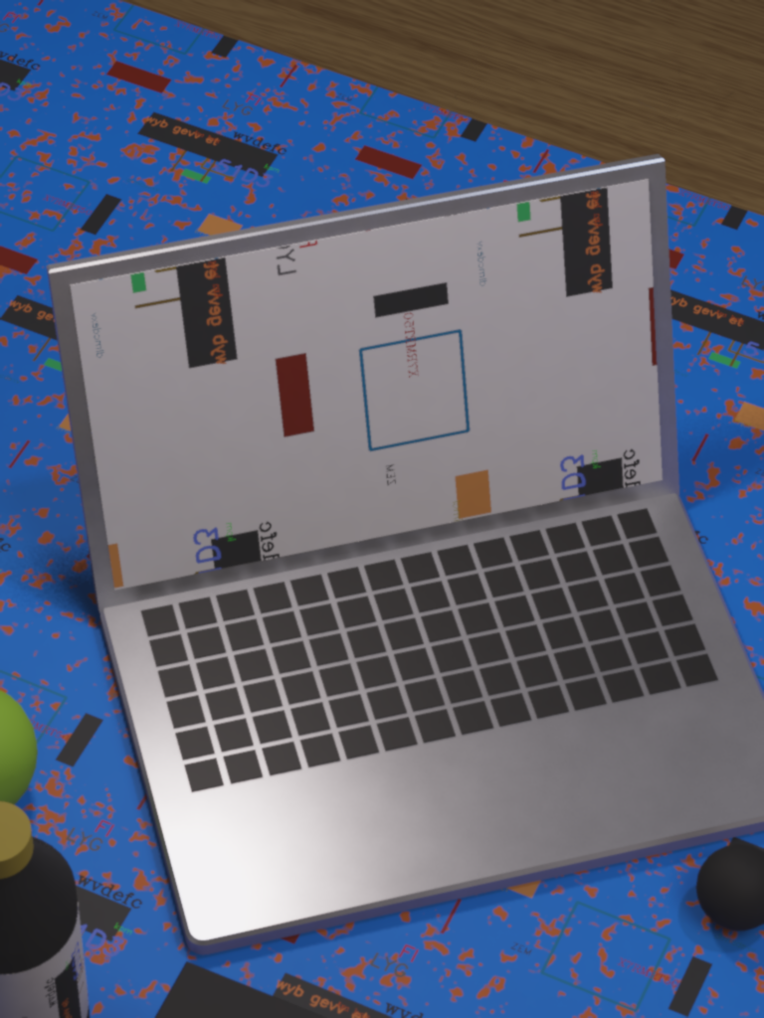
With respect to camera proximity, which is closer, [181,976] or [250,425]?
[181,976]

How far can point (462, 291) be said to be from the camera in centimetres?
153.7

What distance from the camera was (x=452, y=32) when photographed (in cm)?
281.0

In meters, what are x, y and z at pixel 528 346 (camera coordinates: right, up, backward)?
(0.072, 0.080, -1.560)

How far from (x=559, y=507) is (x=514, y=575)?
4.7 cm

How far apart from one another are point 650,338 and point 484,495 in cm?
11.4

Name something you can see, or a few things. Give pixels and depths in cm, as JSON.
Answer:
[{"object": "ball", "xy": [733, 887], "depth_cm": 144.3}]

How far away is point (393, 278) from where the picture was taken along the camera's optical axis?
152.4 centimetres

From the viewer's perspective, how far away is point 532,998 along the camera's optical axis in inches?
56.95

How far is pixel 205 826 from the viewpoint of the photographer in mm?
1488

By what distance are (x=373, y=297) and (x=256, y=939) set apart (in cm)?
31.2

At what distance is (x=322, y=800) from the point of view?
1499mm

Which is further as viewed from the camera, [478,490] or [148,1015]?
[478,490]

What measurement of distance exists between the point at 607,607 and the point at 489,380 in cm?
12.7

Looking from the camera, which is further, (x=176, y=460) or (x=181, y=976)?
(x=176, y=460)

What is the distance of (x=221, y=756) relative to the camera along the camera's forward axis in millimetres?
1514

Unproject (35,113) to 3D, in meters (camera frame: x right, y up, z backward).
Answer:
(-0.197, 0.225, -1.806)

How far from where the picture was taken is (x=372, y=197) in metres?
1.77
